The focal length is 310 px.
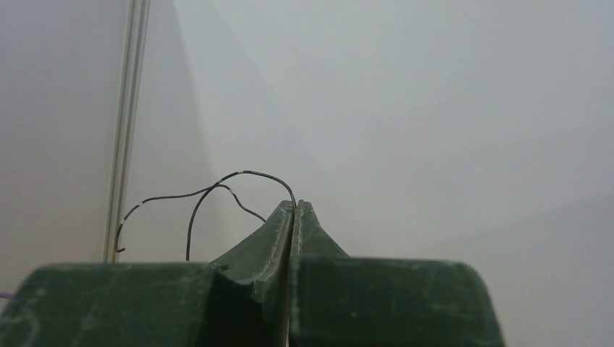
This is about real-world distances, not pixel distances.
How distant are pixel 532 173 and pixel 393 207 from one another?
20.8cm

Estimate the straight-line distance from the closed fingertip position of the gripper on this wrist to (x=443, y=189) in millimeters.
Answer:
422

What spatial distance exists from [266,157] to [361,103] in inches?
8.88

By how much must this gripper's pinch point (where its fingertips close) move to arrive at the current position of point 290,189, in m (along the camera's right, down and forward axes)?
(-0.021, 0.019, 0.483)

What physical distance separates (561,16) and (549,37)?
26mm

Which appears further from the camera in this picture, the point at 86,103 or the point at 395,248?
the point at 86,103

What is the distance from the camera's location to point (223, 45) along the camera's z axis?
66.6 centimetres

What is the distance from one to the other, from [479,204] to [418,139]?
0.136 m

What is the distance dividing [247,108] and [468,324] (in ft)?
2.161

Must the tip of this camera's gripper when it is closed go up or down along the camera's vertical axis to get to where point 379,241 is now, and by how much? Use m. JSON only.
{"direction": "down", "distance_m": 0.109}

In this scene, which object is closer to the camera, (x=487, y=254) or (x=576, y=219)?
(x=576, y=219)

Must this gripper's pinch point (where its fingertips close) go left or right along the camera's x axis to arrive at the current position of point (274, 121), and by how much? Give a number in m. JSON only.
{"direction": "left", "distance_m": 0.053}

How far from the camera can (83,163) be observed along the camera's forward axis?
770 mm

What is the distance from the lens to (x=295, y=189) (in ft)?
2.060

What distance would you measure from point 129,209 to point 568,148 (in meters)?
0.987

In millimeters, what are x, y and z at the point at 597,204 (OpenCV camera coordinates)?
(395, 44, 414)

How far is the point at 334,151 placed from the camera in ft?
1.902

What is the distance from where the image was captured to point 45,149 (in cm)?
68.7

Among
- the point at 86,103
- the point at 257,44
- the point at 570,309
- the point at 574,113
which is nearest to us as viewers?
the point at 574,113

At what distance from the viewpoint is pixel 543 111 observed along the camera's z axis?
428 millimetres

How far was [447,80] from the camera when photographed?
0.479 metres

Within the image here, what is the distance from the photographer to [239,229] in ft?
2.321

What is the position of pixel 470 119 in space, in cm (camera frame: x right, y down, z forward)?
(25.4, -8.0, 47.1)

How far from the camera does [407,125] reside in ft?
1.690

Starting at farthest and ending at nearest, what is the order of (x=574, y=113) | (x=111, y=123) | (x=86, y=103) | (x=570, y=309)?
(x=111, y=123) → (x=86, y=103) → (x=570, y=309) → (x=574, y=113)

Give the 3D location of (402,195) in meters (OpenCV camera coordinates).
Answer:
(0.170, 0.041, 0.532)

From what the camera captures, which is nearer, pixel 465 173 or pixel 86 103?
pixel 465 173
